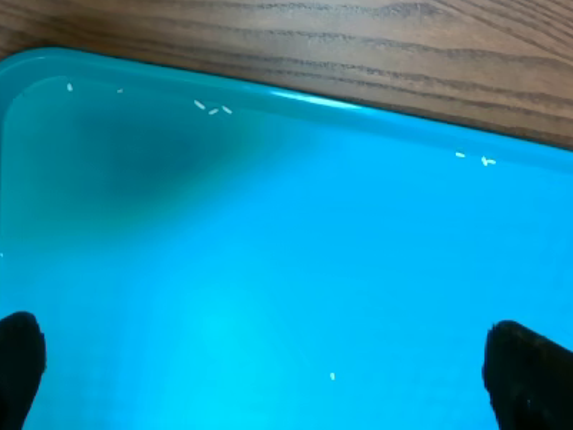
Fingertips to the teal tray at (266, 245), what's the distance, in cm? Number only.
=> 17.5
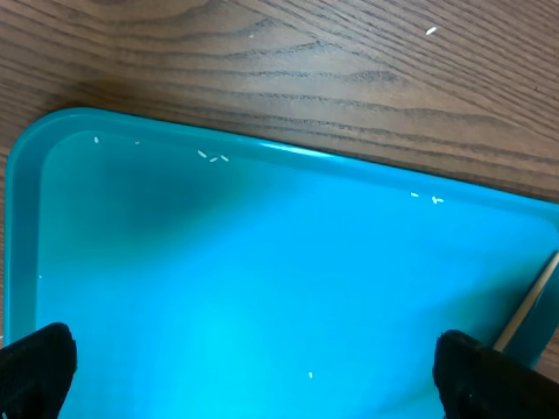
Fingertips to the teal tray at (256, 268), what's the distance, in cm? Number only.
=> 17.5
